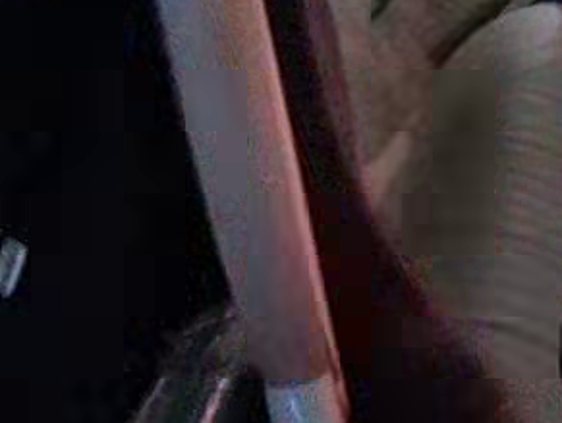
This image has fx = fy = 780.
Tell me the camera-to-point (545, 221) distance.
Point (545, 221) lies at roughly 0.612 m from the camera.
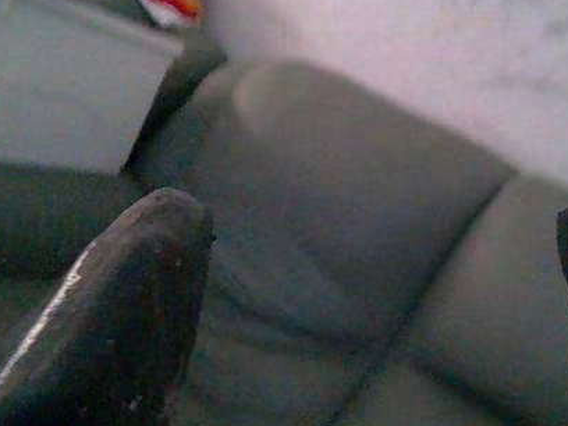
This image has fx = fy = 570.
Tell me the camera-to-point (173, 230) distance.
Point (173, 230) lies at roughly 0.085 m from the camera.
